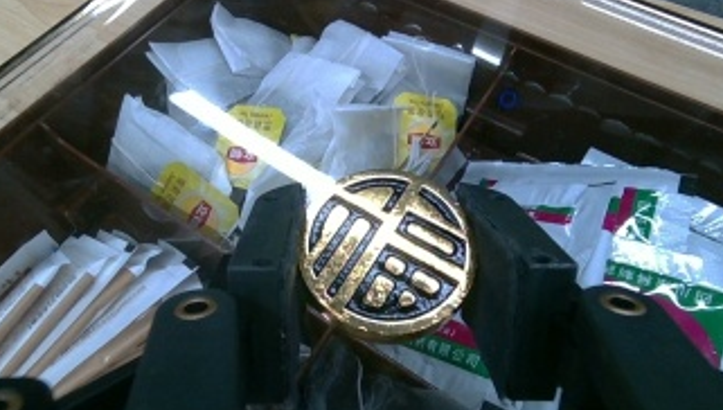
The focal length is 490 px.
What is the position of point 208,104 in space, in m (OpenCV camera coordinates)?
(-0.059, -0.039, 0.185)

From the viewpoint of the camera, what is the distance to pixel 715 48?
271mm

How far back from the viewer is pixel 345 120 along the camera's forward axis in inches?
6.74

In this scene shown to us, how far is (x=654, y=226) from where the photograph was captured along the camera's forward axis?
16.3 cm

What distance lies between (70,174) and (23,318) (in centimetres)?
5.4

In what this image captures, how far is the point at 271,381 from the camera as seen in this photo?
0.237 ft

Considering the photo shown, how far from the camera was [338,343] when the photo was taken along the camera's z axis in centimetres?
13.8

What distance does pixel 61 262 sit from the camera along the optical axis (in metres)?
0.159

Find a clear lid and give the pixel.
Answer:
(559, 41)

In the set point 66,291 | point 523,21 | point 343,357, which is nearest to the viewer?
point 343,357

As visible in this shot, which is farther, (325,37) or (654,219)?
(325,37)

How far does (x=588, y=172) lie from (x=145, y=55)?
0.571ft

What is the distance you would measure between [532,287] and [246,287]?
0.040m

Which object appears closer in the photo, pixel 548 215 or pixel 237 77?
pixel 548 215

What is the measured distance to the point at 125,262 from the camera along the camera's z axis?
16.4 centimetres

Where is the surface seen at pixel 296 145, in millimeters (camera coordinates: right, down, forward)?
(-22, -20, 164)

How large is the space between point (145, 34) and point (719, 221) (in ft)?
0.723

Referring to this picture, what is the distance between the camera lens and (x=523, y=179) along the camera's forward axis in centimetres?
19.0
